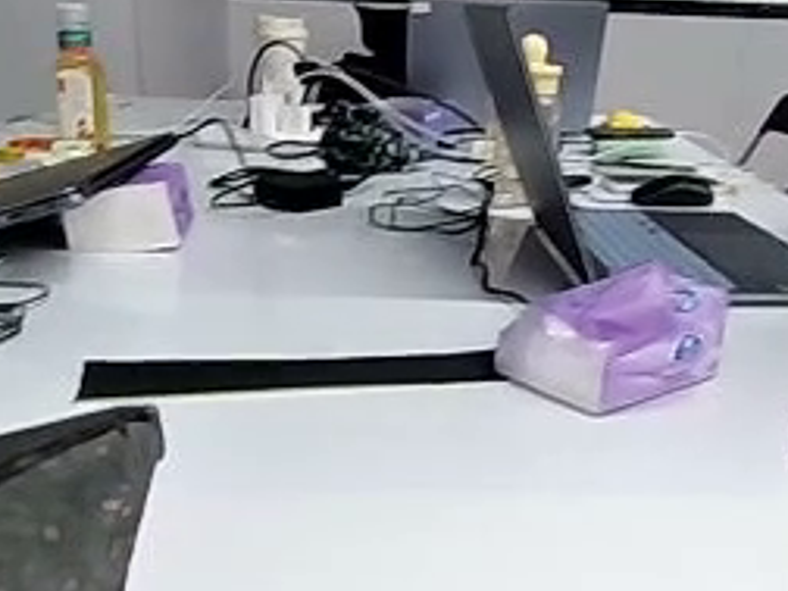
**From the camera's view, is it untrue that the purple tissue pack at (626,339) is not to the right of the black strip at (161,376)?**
Yes

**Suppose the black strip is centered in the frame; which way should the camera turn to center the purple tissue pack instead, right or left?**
Right

